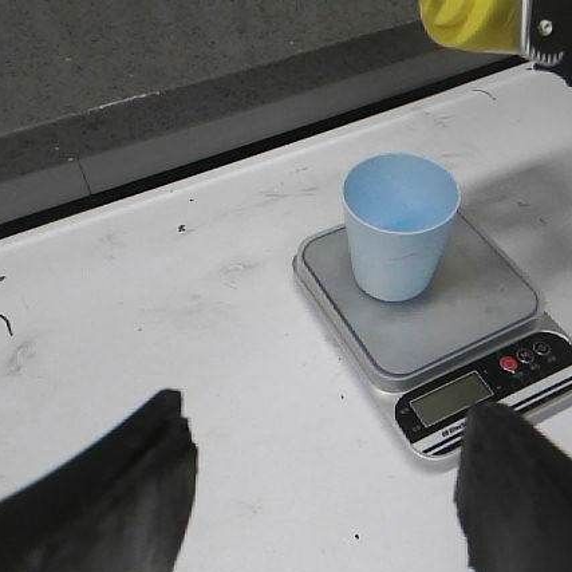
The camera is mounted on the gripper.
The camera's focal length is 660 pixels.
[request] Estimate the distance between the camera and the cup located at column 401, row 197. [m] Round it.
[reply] 0.45 metres
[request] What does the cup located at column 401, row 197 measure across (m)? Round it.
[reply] 0.07 metres
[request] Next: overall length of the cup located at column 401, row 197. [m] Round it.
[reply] 0.10 metres
